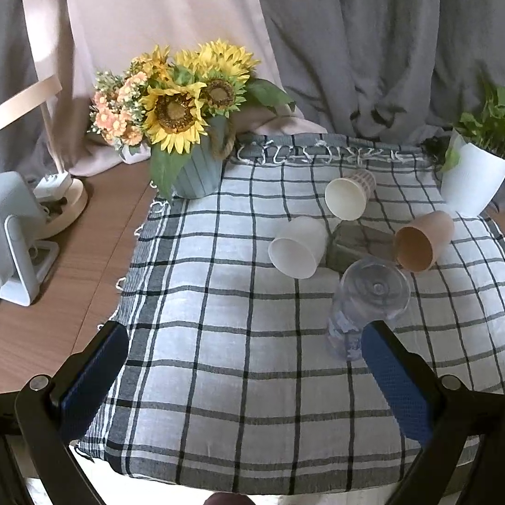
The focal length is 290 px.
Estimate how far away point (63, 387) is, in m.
0.062
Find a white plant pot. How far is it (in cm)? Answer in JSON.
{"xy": [470, 185], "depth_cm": 40.0}
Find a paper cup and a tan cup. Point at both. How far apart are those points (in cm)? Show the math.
Paper cup: pixel (297, 248), depth ≈ 34.5 cm
Tan cup: pixel (421, 240), depth ≈ 35.6 cm
Gap in the image plane ≈ 19.1 cm
Depth gap = 35.6 - 34.5 = 1.1 cm
Straight-line distance = √(gap in the image plane² + depth gap²) = √(19.1² + 1.1²) = 19.1 cm
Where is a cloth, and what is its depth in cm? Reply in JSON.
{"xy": [230, 392], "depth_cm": 28.0}
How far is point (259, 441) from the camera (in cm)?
24.0
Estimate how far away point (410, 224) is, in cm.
34.7
